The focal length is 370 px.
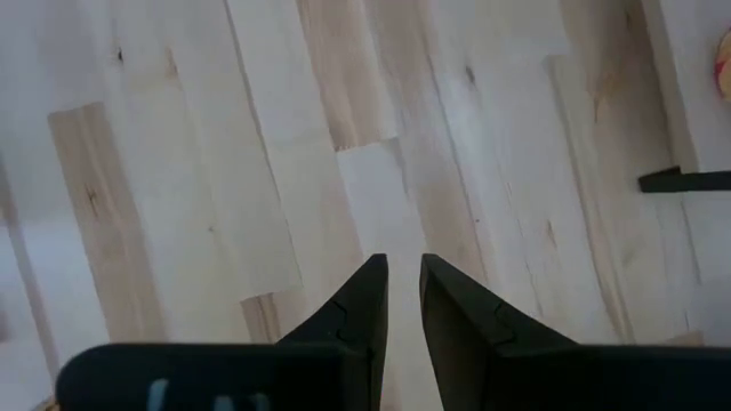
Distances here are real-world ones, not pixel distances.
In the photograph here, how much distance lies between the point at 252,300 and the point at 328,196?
8.6cm

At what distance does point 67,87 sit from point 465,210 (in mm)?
274

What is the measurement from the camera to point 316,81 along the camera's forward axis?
24.7cm

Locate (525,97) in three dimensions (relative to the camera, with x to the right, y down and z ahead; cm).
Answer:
(10.6, -7.6, 25.2)

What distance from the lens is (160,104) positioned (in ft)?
0.796

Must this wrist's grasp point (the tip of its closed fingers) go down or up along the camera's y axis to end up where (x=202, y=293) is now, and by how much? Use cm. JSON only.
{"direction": "down", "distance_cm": 3.8}

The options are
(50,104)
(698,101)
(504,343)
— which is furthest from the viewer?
(50,104)

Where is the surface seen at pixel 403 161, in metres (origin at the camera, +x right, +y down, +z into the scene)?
(0.022, -0.032, 0.250)

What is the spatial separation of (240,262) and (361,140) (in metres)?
0.114

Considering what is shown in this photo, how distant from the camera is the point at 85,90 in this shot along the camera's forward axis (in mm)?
240

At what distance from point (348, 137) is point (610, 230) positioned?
191mm

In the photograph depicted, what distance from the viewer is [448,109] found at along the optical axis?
0.821 ft

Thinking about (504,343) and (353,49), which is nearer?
(504,343)

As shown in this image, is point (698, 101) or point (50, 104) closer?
point (698, 101)

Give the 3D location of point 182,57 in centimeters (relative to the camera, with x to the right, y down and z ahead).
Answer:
(-12.4, -10.0, 24.3)

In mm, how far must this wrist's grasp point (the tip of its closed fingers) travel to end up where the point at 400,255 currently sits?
142

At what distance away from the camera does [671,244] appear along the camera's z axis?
0.257 m

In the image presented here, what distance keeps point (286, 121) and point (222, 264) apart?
0.104m

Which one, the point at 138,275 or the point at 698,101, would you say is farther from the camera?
the point at 138,275

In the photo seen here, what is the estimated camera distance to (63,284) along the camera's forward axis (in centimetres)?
24.1

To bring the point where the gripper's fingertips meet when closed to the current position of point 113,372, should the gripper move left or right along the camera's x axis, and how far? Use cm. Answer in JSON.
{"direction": "left", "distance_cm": 3.5}

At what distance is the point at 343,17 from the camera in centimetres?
24.7

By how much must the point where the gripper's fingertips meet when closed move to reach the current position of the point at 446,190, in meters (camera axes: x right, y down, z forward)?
(0.041, -0.031, 0.142)

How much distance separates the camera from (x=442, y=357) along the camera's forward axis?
8.3 cm

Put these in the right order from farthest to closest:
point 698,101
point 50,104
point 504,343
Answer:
point 50,104 > point 698,101 > point 504,343

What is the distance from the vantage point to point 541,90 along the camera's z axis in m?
0.252

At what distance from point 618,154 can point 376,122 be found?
16.9 centimetres
